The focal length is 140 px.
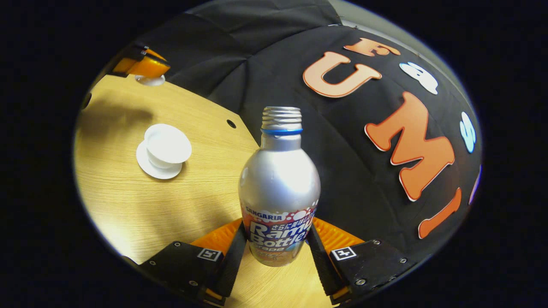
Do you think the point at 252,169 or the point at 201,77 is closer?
the point at 252,169

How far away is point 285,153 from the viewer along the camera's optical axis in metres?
0.09

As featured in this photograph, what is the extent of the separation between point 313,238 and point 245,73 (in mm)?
674

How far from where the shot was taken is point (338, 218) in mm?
375

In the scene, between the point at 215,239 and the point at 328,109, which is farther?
the point at 328,109

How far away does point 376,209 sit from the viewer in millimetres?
308

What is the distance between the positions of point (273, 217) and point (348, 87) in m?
0.51

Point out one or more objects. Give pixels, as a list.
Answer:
- teacup [167, 144]
- lid [150, 80]
- silver water bottle [279, 188]

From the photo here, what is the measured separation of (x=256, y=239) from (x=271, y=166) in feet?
0.26

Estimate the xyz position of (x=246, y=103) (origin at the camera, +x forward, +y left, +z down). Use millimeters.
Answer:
(548, 126, -269)

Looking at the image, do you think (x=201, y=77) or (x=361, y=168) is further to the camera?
(x=201, y=77)

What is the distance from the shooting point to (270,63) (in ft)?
1.46

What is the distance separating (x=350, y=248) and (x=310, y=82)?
53.4 cm

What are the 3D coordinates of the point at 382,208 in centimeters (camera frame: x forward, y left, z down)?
(29.6, -33.1, 18.0)

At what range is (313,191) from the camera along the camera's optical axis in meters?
0.09

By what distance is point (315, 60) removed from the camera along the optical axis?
39.7 centimetres

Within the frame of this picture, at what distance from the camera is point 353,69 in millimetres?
353

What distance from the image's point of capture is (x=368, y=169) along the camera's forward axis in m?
0.34
